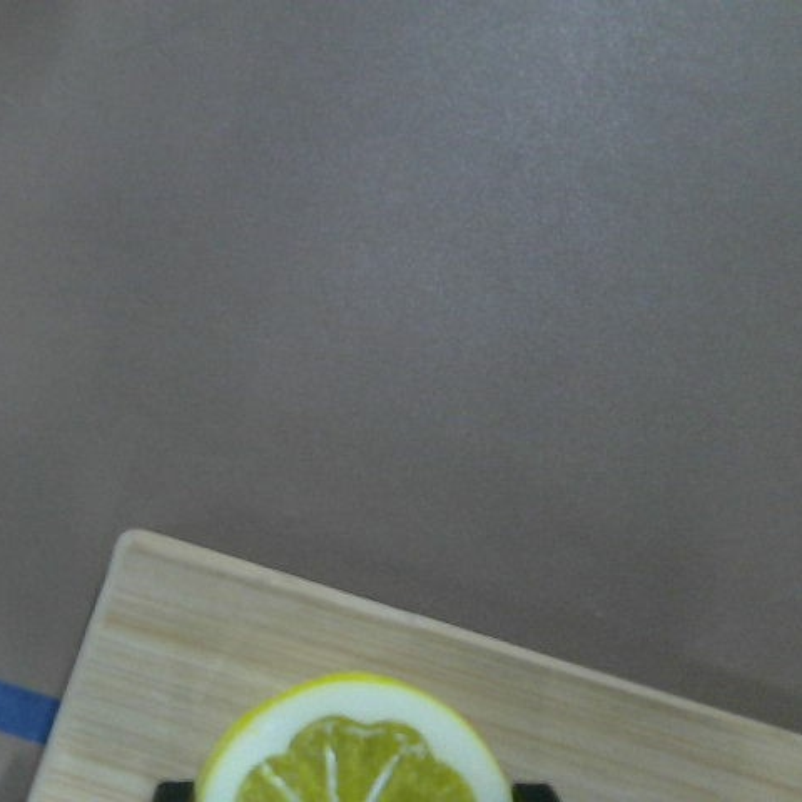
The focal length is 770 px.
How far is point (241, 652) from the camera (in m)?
0.161
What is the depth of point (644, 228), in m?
0.200
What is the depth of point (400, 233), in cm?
19.8
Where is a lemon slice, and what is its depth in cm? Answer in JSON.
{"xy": [346, 736], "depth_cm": 13.2}
